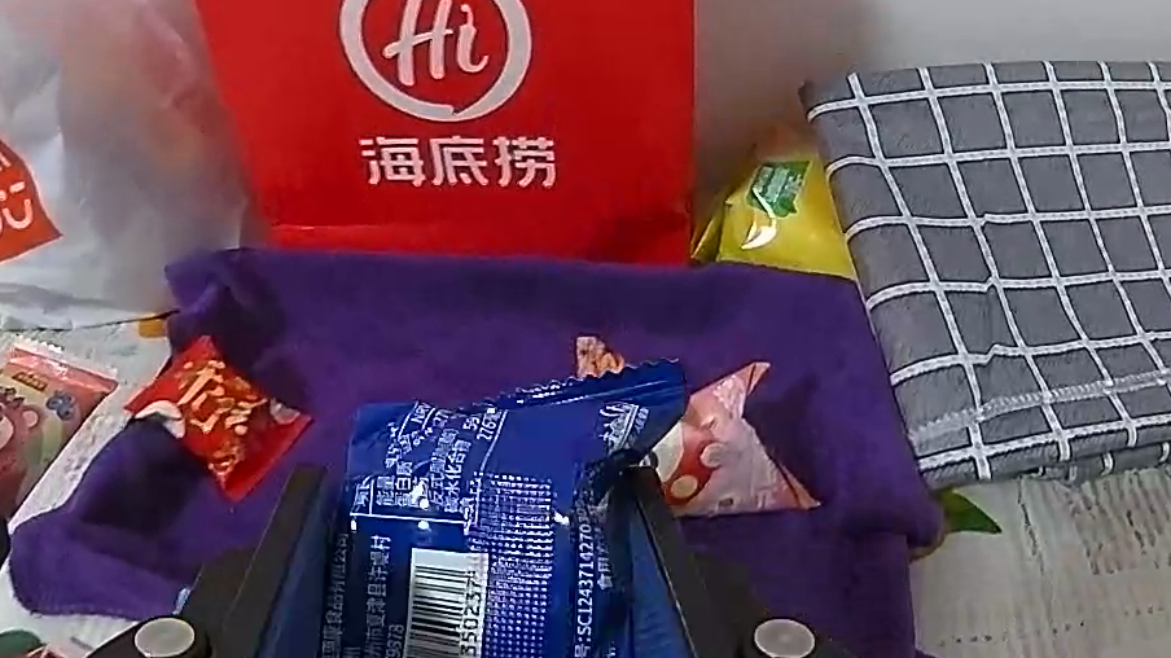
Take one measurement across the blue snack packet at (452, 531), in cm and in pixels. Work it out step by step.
Physical size: about 3.8 cm
Edges: (344, 517), (624, 555)
Apparent size = sqrt((624 - 344)^2 + (555 - 517)^2) = 283 px
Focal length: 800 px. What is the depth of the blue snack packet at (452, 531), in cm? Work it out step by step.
Depth = focal length * physical size / apparent size = 800 * 3.8 / 283 = 10.7 cm
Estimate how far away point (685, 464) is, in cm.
28.6
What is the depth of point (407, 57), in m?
0.345
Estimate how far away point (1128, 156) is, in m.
0.344
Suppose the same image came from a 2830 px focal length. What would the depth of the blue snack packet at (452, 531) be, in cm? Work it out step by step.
Depth = focal length * physical size / apparent size = 2830 * 3.8 / 283 = 38.0 cm
